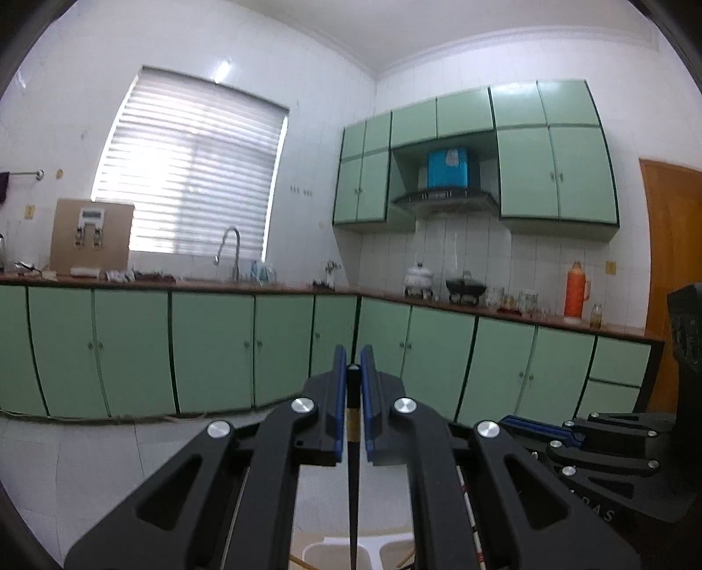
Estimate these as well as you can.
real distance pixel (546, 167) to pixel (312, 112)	82.5in.
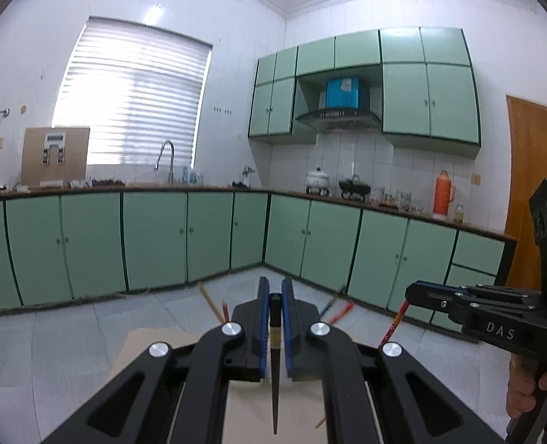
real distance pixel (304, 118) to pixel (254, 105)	31.2in.
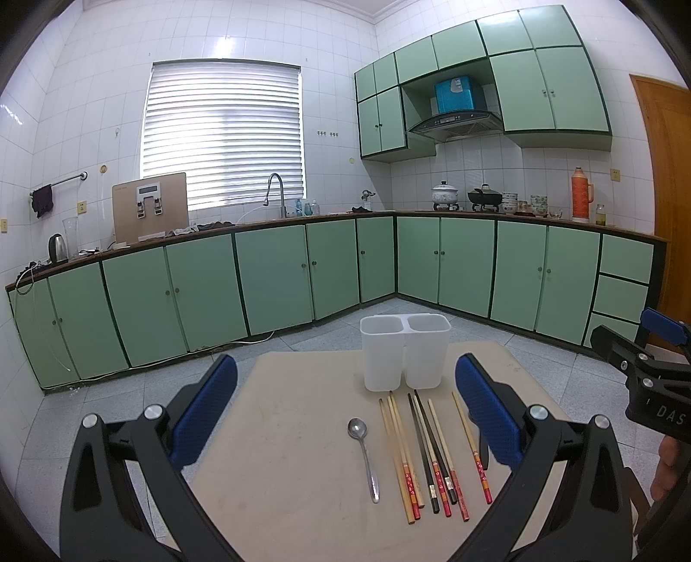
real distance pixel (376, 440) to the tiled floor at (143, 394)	56.7in.
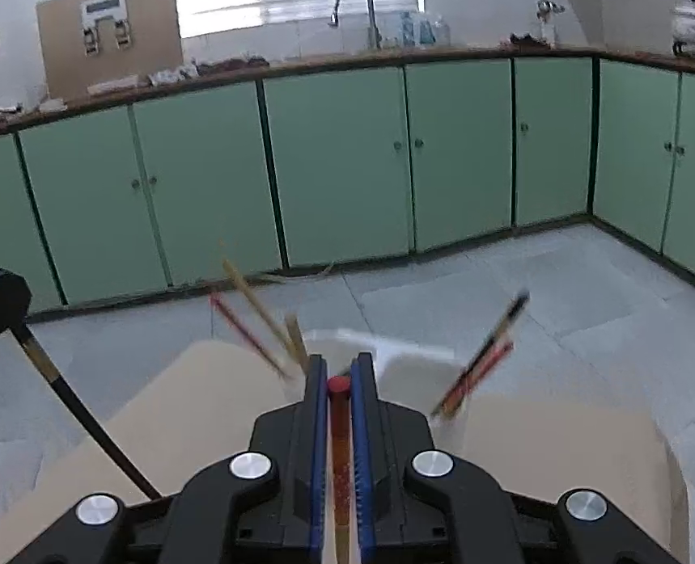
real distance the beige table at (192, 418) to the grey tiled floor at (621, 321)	54.3in.
